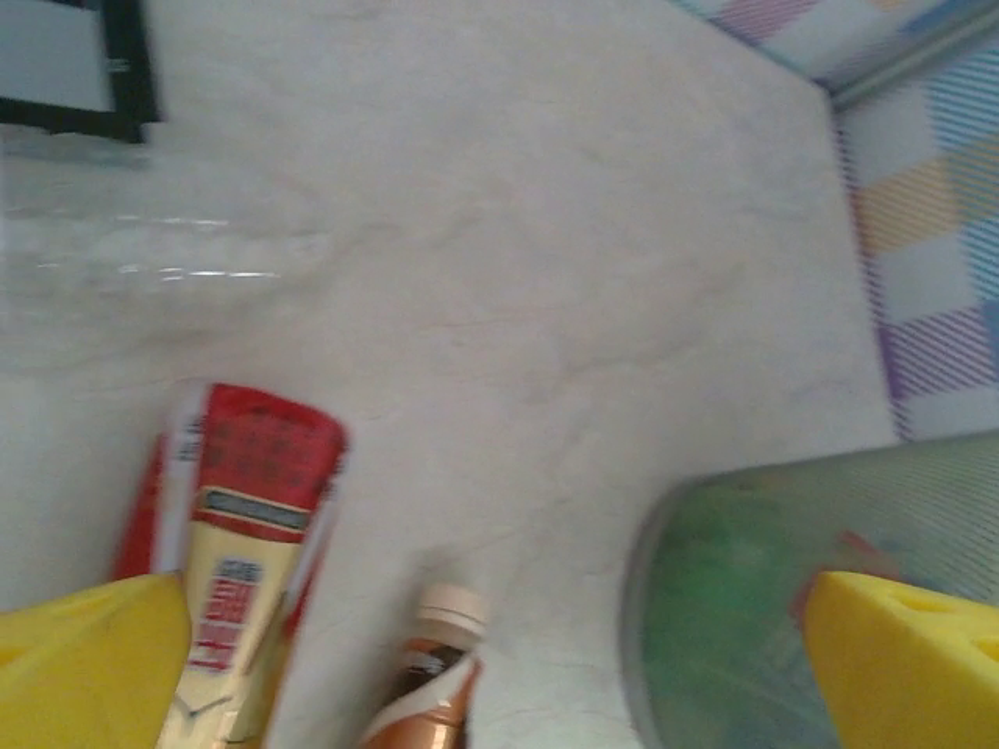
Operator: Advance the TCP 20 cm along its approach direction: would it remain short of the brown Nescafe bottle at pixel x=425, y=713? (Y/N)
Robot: N
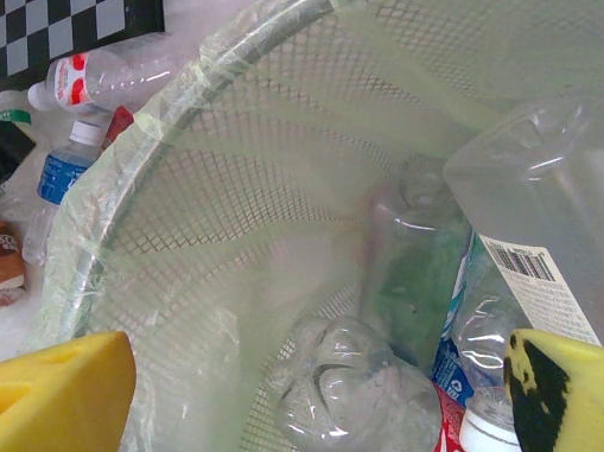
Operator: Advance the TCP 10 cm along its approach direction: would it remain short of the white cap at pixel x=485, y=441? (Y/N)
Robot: N
